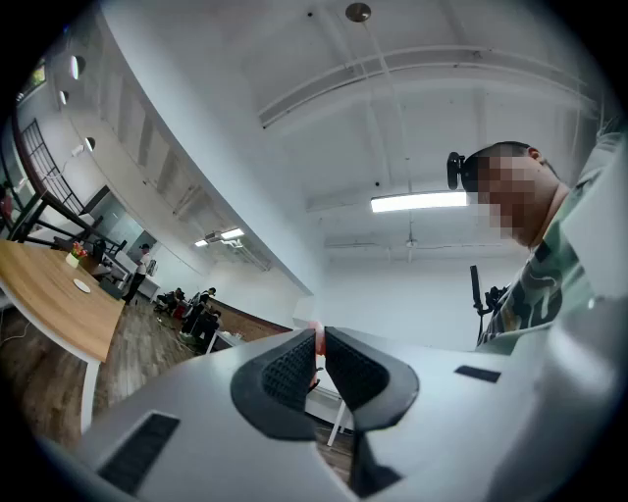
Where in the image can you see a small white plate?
[80,286]

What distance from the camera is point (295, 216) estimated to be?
7.912 ft

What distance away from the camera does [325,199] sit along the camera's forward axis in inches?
99.63

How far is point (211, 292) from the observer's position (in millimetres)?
3757

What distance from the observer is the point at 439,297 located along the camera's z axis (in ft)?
6.444

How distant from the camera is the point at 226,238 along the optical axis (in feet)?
11.766

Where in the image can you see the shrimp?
(320, 340)

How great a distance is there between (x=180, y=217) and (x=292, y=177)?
5804mm

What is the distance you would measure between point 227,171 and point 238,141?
0.479m

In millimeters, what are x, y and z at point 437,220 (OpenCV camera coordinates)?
(1945, -569, 1988)

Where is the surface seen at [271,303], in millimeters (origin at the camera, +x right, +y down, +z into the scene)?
(-1118, 1191, 3473)

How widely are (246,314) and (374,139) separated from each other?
4.599m

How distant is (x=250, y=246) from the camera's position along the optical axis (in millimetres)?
4016

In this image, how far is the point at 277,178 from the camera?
2.018m

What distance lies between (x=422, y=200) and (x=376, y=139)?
991 mm

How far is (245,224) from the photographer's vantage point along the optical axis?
1608 millimetres

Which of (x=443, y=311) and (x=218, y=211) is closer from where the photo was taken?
(x=443, y=311)

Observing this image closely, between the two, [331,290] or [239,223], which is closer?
[239,223]

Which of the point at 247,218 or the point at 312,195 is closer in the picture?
the point at 247,218
